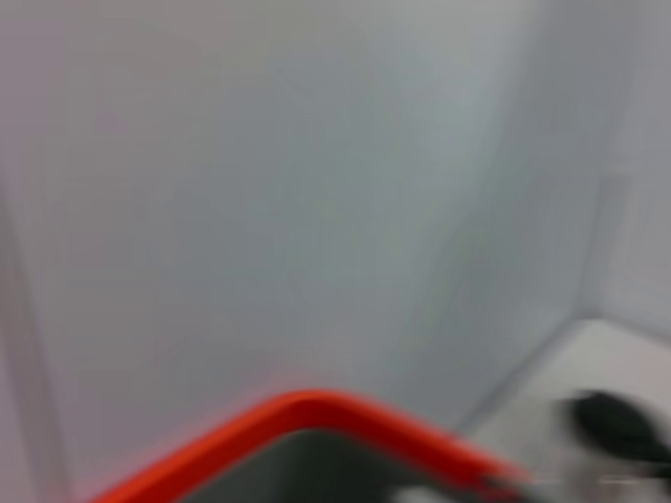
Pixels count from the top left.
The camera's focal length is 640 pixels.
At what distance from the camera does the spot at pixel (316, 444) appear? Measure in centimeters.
Roughly 39.0 centimeters from the viewpoint.
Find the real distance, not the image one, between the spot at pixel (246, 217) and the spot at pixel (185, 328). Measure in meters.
Straight line: 0.060 meters.
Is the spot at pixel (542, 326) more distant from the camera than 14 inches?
Yes
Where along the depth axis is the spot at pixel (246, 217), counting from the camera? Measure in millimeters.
About 309 millimeters from the camera.
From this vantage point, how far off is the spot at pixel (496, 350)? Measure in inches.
About 24.6 inches.
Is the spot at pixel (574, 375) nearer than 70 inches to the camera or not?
Yes
